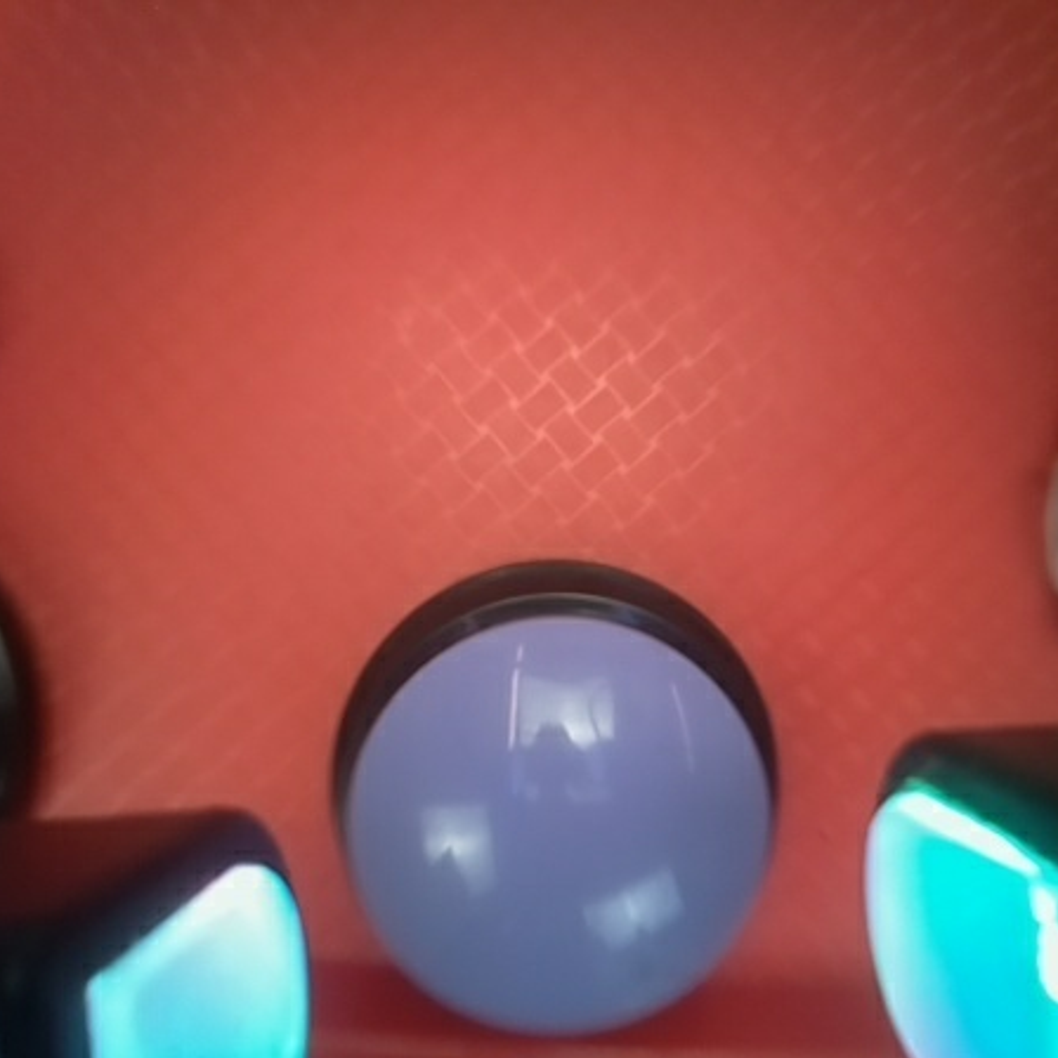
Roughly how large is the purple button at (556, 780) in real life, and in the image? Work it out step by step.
Actual size: about 8.0 cm
Opposite edges: (556, 565), (556, 1033)
Size in the image = 1033 - 565 = 468 px
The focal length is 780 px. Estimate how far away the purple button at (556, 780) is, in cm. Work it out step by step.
Depth = focal length * actual size / size in the image = 780 * 8.0 / 468 = 13.3 cm
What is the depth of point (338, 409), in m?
0.156
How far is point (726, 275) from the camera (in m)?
0.161
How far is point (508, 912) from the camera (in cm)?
12.4
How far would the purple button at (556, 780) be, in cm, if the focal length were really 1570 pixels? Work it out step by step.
Depth = focal length * actual size / size in the image = 1570 * 8.0 / 468 = 26.8 cm
